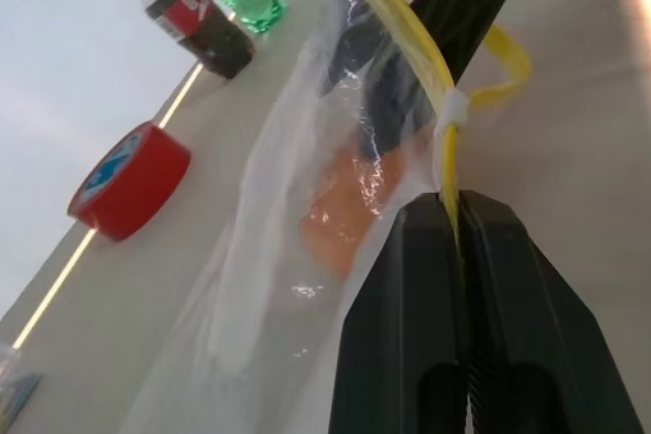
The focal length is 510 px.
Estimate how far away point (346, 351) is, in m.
0.064
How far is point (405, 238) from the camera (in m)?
0.077
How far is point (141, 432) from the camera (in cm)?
26.3
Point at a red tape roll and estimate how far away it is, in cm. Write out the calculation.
Location: (132, 183)
Edge pixels: (95, 227), (169, 135)
Apparent size = √((169 − 95)² + (227 − 135)²) = 118 px
Real size ≈ 10.9 cm
Distance = focal length × real size ÷ apparent size = 510 × 10.9 ÷ 118 = 47.1 cm
